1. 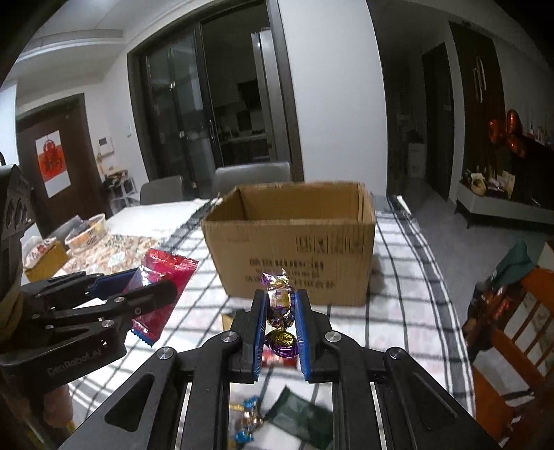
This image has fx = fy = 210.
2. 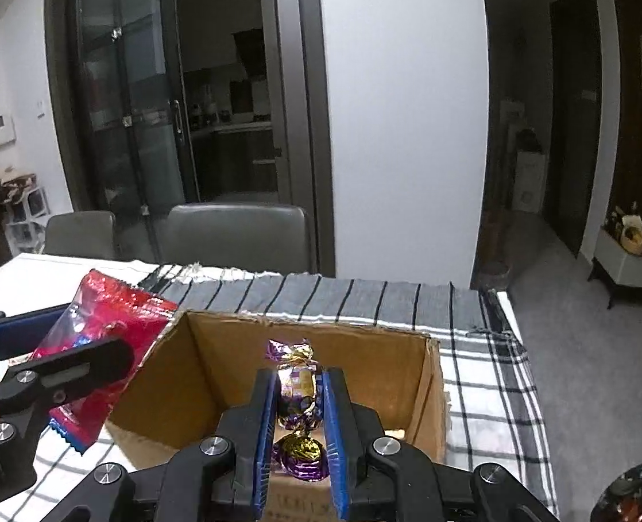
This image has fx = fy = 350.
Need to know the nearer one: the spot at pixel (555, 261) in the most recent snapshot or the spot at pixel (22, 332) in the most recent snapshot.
The spot at pixel (22, 332) in the most recent snapshot, it seems.
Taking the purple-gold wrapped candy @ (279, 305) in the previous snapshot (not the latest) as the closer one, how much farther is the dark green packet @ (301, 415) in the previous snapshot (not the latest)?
0.06 meters.
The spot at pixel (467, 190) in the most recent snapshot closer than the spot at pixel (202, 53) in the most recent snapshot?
Yep.
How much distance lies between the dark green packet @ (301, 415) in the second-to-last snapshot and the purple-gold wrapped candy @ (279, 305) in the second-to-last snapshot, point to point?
They're about 0.17 meters apart.
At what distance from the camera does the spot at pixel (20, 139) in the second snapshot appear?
The camera is 1.59 meters from the spot at pixel (20, 139) in the second snapshot.
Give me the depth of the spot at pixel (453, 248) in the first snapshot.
About 1.40 meters from the camera.
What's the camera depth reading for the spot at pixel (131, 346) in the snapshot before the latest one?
Roughly 0.27 meters from the viewpoint.
